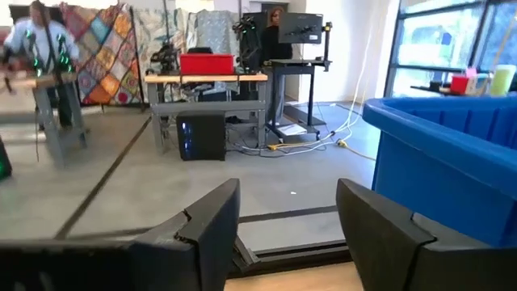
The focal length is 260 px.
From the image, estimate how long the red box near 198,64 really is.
0.53m or so.
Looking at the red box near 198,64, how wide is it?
I'd say 0.21m.
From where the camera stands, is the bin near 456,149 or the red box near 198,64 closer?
Looks like the bin.
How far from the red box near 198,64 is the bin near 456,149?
I'd say 2.72m.
